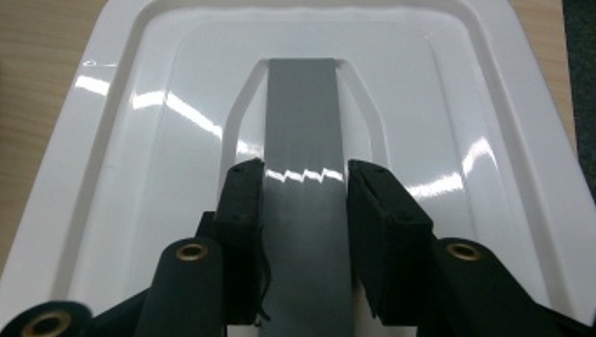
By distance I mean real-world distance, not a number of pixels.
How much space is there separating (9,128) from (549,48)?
0.320 meters

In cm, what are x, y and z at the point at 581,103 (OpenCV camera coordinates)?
(74.2, -17.1, 104.5)

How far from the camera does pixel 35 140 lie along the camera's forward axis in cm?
20.0

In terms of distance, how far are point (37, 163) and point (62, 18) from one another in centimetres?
12.2

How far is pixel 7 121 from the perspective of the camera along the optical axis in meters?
0.208

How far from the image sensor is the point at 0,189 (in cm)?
18.5

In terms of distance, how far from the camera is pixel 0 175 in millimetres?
189

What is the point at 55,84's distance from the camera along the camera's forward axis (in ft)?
0.728

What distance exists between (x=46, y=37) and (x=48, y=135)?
8.8 cm

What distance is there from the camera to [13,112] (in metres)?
0.211

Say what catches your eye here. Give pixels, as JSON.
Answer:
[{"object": "grey handle strip", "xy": [301, 114]}, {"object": "white lid", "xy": [138, 131]}]

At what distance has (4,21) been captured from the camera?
9.94 inches

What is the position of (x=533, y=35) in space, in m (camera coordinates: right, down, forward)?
(0.144, -0.081, 0.241)

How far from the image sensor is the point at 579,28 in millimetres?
1196

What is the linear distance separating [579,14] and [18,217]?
5.056 feet
